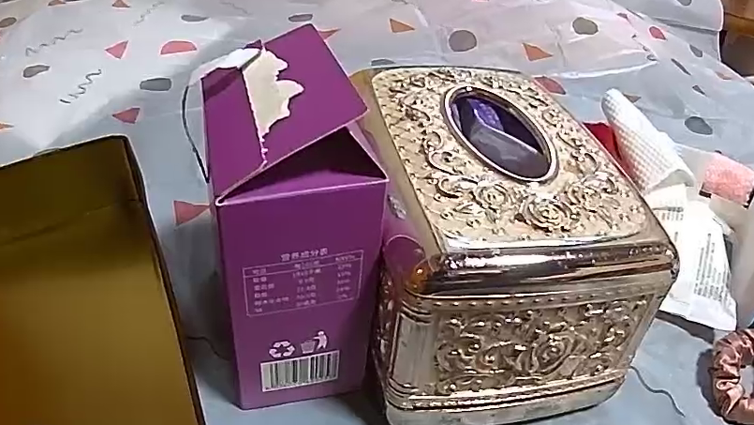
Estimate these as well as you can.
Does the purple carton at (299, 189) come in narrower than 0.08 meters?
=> Yes.
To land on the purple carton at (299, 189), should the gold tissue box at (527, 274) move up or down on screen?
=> Up.
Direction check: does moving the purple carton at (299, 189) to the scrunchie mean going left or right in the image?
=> Right.
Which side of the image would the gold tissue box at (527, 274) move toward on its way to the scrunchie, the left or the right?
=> Right.
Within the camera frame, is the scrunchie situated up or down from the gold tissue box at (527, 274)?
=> Down.
